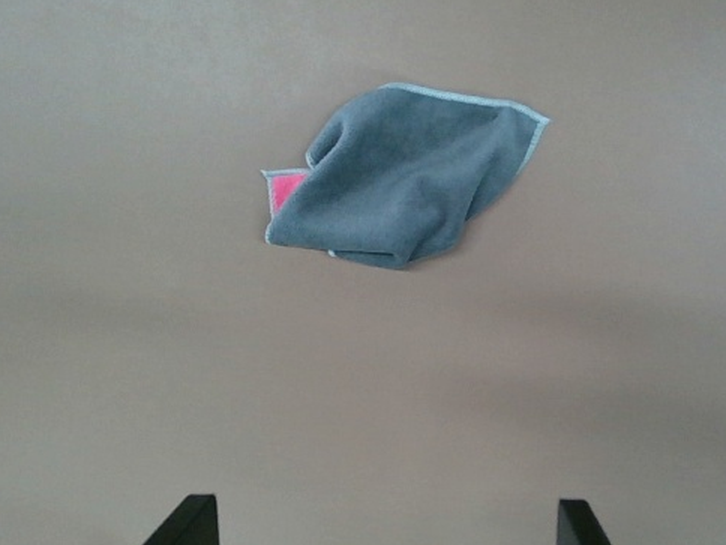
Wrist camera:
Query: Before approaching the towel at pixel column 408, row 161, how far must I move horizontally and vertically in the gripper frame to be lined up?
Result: left: 0.6 centimetres; up: 14.1 centimetres
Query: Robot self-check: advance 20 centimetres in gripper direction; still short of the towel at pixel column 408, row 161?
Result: yes
